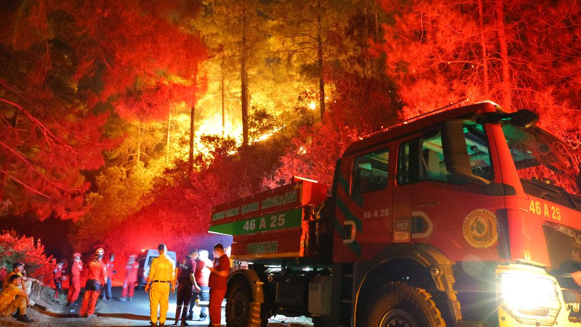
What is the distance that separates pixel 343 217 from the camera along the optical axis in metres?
5.75

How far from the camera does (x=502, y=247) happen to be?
3.87m

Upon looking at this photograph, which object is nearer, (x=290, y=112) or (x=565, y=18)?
(x=565, y=18)

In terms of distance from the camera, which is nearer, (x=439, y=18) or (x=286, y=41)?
(x=439, y=18)

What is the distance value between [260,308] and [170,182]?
27054 millimetres

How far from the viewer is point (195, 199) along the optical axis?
26.7 m

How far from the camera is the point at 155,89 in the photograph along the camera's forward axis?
29719 millimetres

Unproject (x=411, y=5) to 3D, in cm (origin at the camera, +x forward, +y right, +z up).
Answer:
(1590, 437, 571)

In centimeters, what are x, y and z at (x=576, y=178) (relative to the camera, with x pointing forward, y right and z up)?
(544, 354, -19)

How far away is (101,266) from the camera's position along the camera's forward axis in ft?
37.0

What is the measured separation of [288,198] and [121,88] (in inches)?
619

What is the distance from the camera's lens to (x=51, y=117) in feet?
49.0

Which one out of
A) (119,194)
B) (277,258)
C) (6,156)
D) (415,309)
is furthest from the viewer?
(119,194)

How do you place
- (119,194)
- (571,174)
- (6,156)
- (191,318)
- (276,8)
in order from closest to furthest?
(571,174) → (191,318) → (6,156) → (276,8) → (119,194)

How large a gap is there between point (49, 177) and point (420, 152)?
761 inches

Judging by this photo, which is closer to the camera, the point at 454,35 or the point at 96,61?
the point at 454,35

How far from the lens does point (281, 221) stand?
21.7 ft

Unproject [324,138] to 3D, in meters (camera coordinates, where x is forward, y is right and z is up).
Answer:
(19.70, 1.53, 1.13)

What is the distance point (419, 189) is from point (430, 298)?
3.73ft

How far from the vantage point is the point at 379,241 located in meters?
5.08

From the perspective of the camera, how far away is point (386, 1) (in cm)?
1603

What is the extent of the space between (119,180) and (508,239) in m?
37.9

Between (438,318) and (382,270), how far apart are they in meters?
1.00
